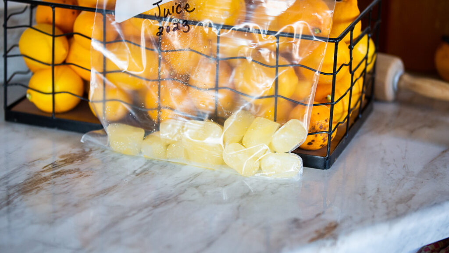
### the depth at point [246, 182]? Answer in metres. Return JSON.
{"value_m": 0.663}

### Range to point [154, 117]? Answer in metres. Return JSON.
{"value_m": 0.700}

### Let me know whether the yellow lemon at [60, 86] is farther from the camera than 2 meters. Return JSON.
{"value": false}

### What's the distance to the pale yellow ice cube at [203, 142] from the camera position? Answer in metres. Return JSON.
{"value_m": 0.672}

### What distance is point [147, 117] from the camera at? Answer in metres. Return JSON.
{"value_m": 0.704}

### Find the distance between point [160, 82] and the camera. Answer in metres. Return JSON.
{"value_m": 0.691}

